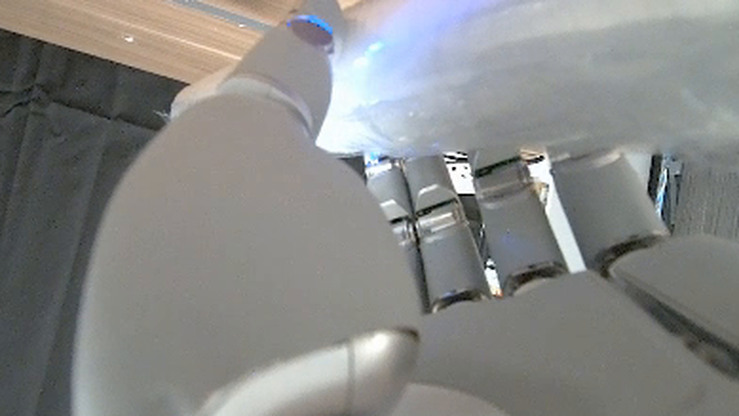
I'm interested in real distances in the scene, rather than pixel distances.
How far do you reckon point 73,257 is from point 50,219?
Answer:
about 6.3 cm
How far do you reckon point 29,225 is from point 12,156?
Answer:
about 9.7 cm
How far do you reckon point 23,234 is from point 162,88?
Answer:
about 29.1 cm
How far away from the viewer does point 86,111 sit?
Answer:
about 61.7 cm
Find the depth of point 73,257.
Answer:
about 63.6 cm
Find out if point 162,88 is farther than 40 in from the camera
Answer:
no
